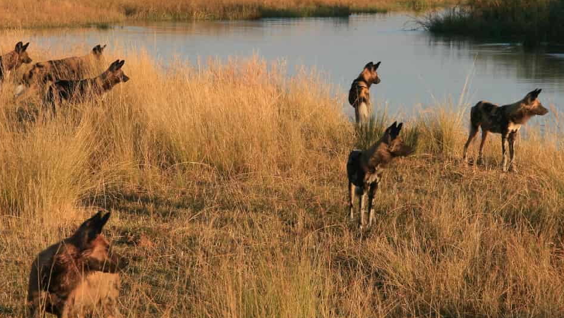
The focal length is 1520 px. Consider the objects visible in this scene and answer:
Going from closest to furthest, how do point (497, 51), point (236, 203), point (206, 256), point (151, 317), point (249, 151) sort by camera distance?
1. point (151, 317)
2. point (206, 256)
3. point (236, 203)
4. point (249, 151)
5. point (497, 51)

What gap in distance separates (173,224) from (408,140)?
6115mm

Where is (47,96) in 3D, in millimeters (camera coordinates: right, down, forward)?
(-2604, -697, 16806)

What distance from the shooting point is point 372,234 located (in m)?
10.7

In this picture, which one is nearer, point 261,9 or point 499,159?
point 499,159

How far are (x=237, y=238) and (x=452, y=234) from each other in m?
1.49

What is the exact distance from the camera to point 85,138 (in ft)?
45.5

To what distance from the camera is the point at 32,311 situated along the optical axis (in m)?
6.90

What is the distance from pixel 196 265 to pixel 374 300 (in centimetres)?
112

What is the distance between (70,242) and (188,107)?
9651mm

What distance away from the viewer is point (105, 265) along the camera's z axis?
21.5 feet

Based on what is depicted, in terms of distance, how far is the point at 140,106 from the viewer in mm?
18127

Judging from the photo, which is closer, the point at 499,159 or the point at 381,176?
the point at 381,176

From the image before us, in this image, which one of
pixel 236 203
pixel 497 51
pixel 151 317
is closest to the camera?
pixel 151 317

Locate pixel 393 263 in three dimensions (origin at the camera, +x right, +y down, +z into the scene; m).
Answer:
(0.68, 0.64, 9.31)

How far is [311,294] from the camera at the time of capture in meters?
7.45

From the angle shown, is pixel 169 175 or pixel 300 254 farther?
pixel 169 175

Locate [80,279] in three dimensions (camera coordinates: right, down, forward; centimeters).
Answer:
(-86, 52, 649)

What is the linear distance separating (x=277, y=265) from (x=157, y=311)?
734 millimetres

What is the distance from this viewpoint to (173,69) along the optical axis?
24.1 m

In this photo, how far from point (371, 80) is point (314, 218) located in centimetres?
761

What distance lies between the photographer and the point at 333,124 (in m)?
18.0

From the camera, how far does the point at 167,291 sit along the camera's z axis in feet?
28.4
